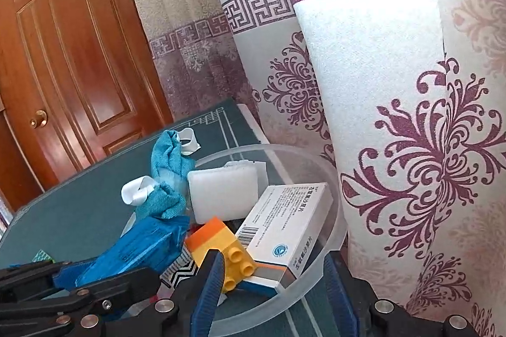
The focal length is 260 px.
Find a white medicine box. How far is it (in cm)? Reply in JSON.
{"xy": [293, 222], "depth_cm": 19.6}
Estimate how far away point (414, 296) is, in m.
0.18
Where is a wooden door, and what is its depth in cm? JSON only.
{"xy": [68, 48], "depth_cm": 63.9}
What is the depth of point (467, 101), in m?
0.11
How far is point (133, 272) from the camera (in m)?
0.12
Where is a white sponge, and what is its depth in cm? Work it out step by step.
Location: (223, 192)
Endpoints: (190, 197), (257, 189)
Apparent size = √((257 − 190)² + (197 − 189)²) = 67 px
Physical size ≈ 6.0 cm
Distance from the camera = focal length × physical size ÷ apparent size = 260 × 6.0 ÷ 67 = 23.3 cm
